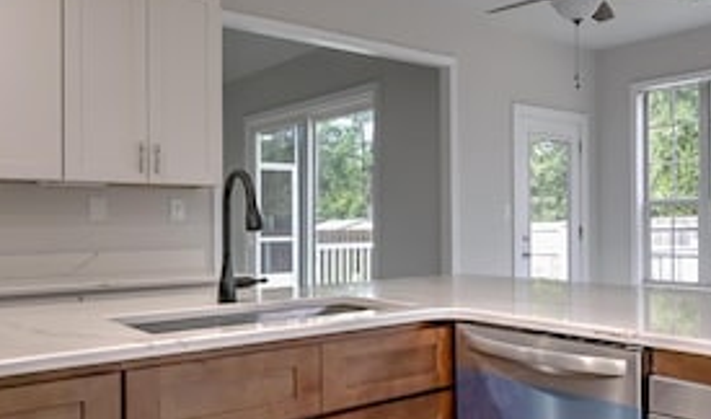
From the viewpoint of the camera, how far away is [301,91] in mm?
6944

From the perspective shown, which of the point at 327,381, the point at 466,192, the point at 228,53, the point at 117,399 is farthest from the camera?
the point at 228,53

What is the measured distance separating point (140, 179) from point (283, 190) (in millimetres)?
3755

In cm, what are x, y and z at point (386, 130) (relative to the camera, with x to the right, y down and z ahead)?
(28, -60, 600)

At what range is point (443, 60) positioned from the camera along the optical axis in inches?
206

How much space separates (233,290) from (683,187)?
4.51 metres

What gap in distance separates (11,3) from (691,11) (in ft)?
13.6

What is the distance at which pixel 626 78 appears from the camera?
19.9 ft

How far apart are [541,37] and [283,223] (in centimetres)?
305

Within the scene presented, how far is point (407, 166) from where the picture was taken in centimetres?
580

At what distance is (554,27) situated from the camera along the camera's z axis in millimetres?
5632

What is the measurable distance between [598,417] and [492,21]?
436cm

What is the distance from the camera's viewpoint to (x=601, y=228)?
6.15m

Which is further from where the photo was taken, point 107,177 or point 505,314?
point 107,177

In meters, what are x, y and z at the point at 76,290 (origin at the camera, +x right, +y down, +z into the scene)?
(-1.19, 0.37, 3.49)

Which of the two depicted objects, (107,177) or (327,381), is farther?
(107,177)

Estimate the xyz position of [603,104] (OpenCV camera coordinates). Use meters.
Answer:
(2.12, -0.88, 6.25)

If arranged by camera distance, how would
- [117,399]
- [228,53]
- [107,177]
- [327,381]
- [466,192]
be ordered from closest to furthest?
[117,399], [327,381], [107,177], [466,192], [228,53]

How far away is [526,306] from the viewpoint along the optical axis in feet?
6.41

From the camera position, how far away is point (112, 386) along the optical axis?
4.91 ft

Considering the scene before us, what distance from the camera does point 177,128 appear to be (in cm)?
382

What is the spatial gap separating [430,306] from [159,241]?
7.99 feet

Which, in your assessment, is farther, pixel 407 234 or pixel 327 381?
pixel 407 234
